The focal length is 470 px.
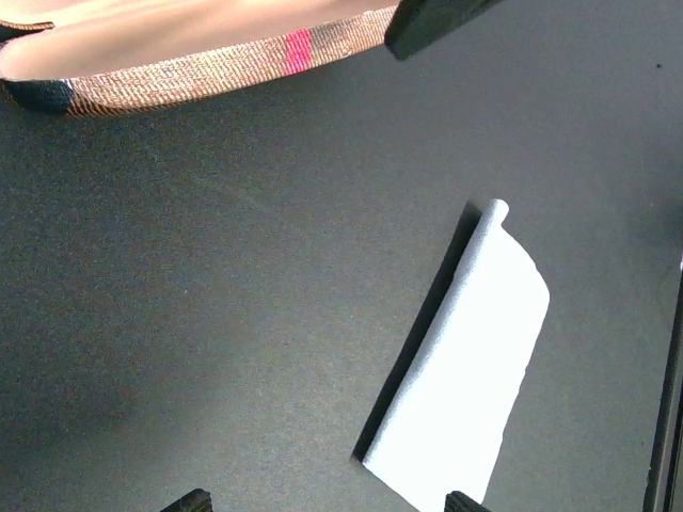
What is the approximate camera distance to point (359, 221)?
0.197 meters

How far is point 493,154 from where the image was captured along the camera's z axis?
0.838 ft

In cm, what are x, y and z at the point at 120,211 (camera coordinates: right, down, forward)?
(-7.0, -1.4, 14.5)

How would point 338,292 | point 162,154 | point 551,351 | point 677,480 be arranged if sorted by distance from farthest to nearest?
point 677,480 > point 551,351 > point 338,292 > point 162,154

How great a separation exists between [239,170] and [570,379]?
0.684 feet

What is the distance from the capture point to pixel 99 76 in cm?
10.0

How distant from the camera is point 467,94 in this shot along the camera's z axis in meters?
0.253

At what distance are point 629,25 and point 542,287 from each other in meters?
0.276

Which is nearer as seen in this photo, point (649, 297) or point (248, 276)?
point (248, 276)

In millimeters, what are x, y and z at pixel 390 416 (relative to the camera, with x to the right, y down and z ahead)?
(19, 62, 180)

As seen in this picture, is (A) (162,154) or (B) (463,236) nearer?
(A) (162,154)

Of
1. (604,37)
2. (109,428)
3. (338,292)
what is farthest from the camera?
(604,37)

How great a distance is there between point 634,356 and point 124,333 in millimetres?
299

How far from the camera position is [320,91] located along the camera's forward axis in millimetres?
199

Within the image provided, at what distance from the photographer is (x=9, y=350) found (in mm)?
123

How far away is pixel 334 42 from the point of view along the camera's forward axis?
14.0cm

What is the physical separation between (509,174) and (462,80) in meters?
0.057

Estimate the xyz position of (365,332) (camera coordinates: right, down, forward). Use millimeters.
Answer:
(10, 31, 188)

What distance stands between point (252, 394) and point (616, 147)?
313 mm

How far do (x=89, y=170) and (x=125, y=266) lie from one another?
0.106 feet

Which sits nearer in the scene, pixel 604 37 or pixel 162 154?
pixel 162 154

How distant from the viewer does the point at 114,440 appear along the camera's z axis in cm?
13.3

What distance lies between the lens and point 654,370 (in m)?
0.306
